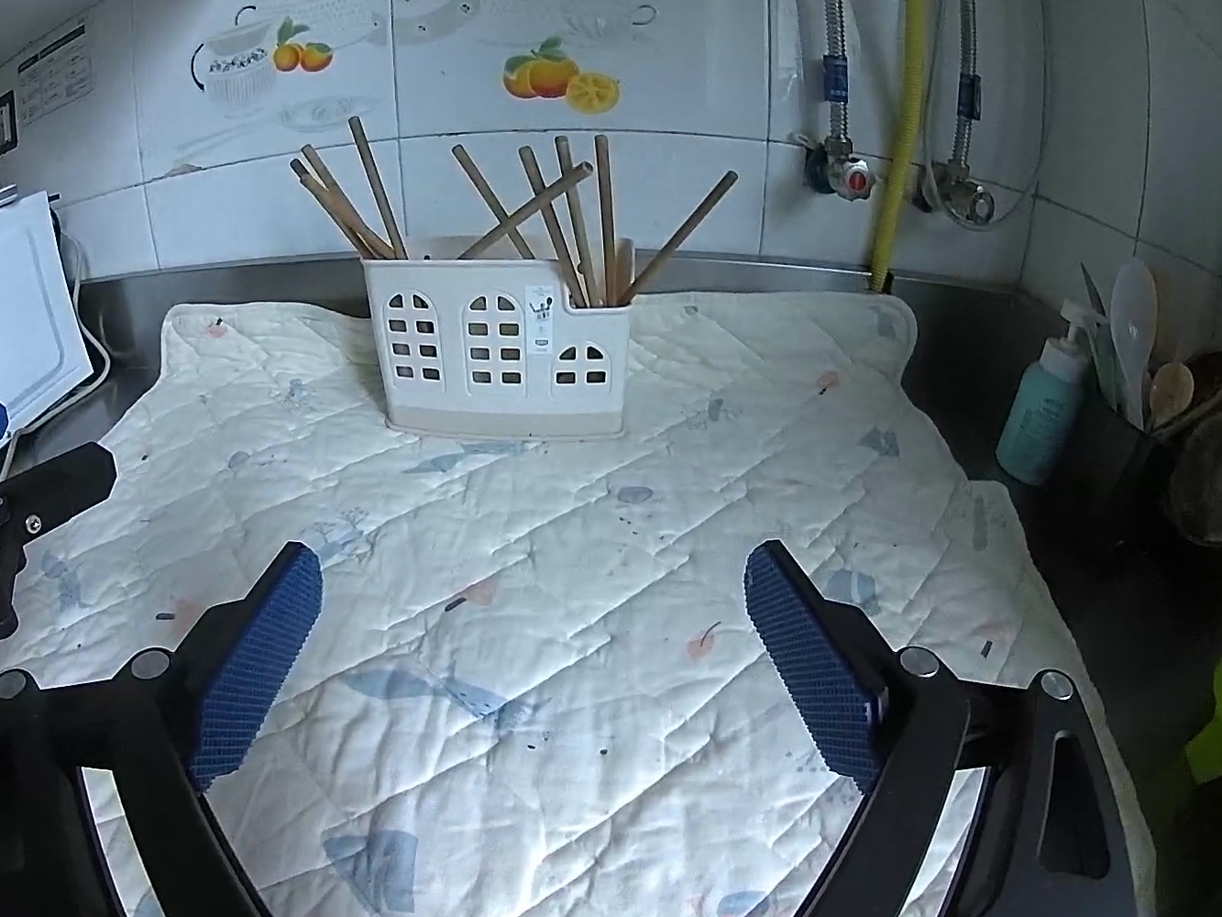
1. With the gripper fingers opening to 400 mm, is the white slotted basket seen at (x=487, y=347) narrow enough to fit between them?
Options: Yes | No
Yes
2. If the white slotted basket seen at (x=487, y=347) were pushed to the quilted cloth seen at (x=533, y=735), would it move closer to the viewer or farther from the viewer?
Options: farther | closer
closer
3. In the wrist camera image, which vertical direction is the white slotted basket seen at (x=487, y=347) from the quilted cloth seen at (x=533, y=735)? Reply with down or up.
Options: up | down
up
